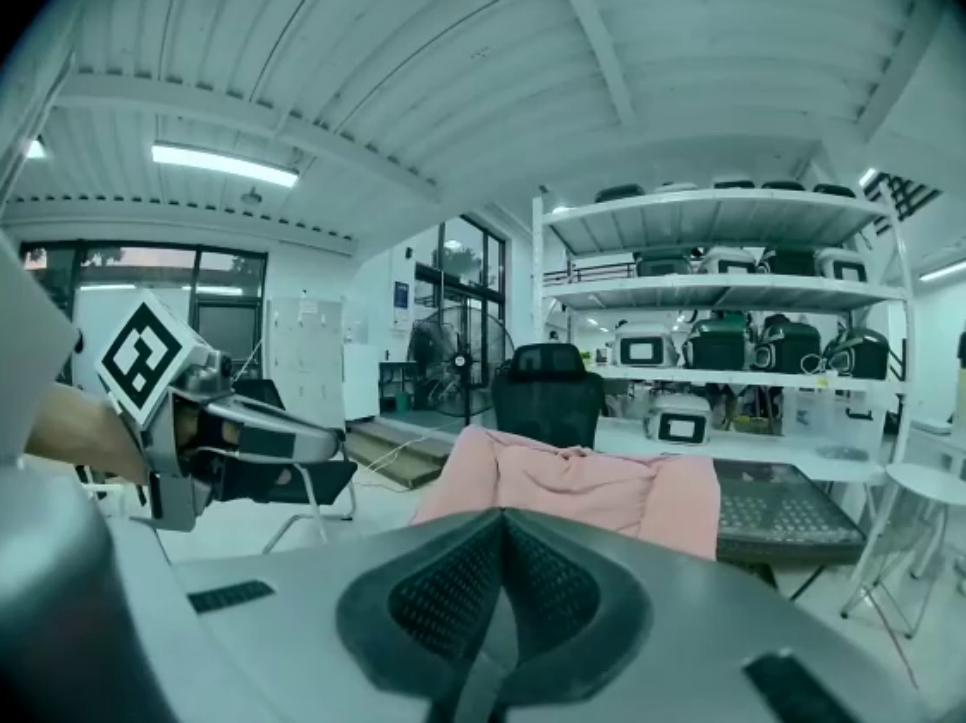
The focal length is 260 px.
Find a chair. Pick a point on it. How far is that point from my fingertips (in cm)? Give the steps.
Where the fingertips would meet: pixel (486, 505), depth: about 10.7 cm
Chair: pixel (545, 404), depth: about 120.2 cm
Forward = object depth - fingertip depth = 120.2 - 10.7 = 109.5 cm
Right of the fingertips: about 20.8 cm
Down from the fingertips: about 4.8 cm
Straight-line distance = sqrt(forward^2 + right^2 + down^2) = sqrt(109.5^2 + 20.8^2 + 4.8^2) = 111.6 cm
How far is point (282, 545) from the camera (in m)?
1.158
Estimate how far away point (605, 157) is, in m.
1.556
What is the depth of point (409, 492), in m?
2.072
